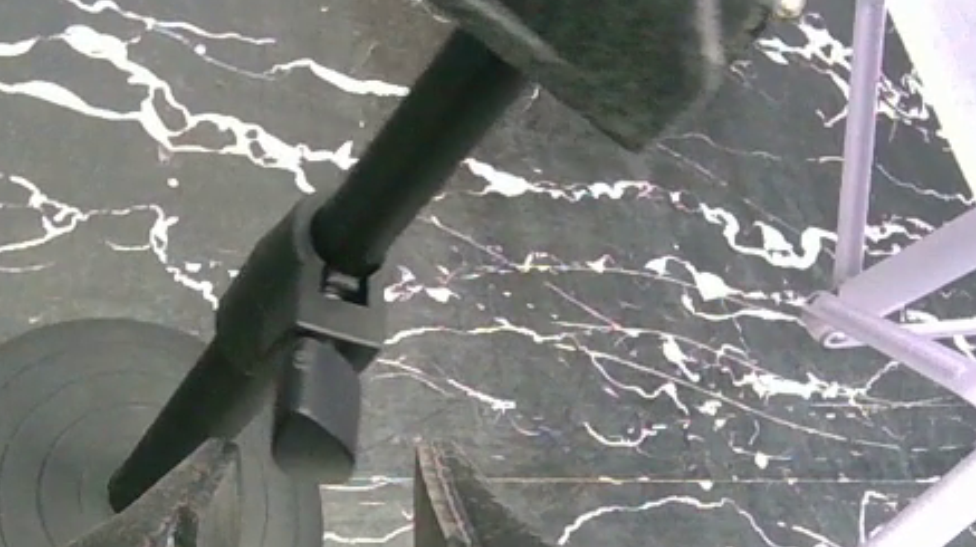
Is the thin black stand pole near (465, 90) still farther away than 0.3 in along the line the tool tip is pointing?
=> yep
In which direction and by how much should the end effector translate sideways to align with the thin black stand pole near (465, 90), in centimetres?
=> 1.9 cm to the right
